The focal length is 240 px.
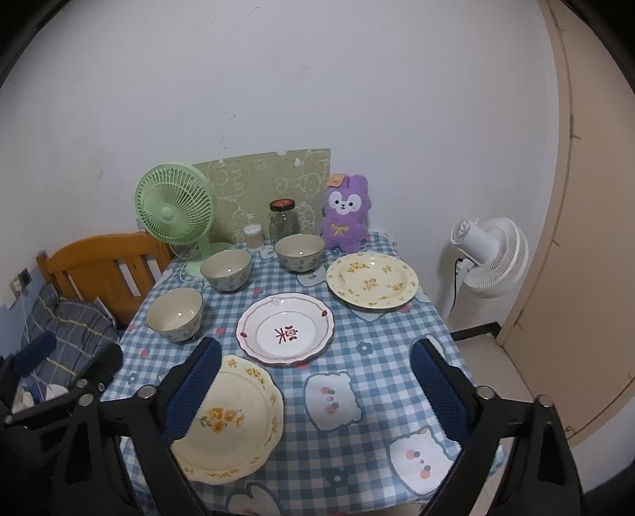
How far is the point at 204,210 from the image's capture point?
1.651 ft

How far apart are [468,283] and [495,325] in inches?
32.04

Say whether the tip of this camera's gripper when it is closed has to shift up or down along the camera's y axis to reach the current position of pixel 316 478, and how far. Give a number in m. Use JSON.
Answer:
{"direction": "down", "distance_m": 0.223}

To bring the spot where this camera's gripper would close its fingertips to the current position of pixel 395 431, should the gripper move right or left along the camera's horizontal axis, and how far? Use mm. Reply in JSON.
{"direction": "right", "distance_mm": 109}

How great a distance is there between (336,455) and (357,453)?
28 mm

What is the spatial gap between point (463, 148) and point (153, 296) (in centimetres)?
105.7

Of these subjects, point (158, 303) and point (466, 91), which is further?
point (466, 91)

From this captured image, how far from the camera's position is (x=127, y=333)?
1.428ft

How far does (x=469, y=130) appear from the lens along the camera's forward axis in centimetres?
60.2

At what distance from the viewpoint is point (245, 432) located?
278 mm

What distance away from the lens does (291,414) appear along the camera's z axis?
0.310 meters

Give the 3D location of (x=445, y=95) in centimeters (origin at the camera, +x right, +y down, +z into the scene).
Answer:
(40.6, -55.6, 53.7)

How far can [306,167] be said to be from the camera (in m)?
0.663

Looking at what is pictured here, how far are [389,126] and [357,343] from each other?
60.1 cm

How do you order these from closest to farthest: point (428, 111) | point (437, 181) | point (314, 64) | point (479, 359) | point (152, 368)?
point (152, 368)
point (314, 64)
point (428, 111)
point (437, 181)
point (479, 359)

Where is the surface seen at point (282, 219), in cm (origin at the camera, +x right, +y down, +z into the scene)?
(-9.0, -14.4, 65.0)

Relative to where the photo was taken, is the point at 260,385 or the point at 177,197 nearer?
the point at 260,385

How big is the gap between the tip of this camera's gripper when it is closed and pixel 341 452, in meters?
0.240

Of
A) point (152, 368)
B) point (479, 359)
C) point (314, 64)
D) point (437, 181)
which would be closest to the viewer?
point (152, 368)

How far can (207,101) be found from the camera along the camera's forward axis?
513 mm

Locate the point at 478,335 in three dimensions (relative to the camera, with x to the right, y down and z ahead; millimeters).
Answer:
(997, 389, 1224)

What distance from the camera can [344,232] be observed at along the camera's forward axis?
0.653m

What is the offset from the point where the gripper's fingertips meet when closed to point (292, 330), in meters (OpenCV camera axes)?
(-0.044, 0.071, 0.317)

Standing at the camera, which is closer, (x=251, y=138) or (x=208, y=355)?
(x=208, y=355)

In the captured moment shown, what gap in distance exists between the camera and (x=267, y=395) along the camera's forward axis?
1.034 feet

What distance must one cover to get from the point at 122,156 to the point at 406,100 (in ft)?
2.981

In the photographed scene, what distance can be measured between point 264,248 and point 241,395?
478mm
